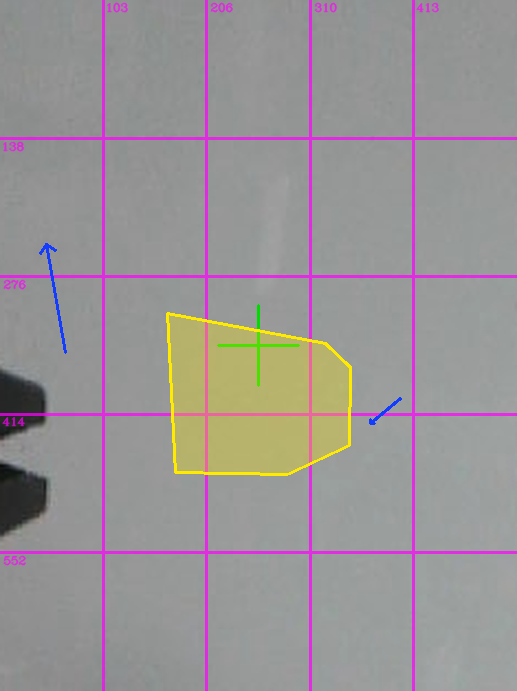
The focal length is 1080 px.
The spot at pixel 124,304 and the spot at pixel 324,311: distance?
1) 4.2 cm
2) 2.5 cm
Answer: 1
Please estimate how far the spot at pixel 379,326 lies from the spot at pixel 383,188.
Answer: 2.8 cm.
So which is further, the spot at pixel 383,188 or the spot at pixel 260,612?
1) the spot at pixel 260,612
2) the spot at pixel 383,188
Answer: 1
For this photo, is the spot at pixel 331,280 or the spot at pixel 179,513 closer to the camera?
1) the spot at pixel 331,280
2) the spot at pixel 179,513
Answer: 1
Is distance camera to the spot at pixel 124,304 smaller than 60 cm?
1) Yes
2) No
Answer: 1
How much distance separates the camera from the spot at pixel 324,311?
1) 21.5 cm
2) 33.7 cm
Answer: 1
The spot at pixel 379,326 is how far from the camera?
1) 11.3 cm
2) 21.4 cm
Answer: 2
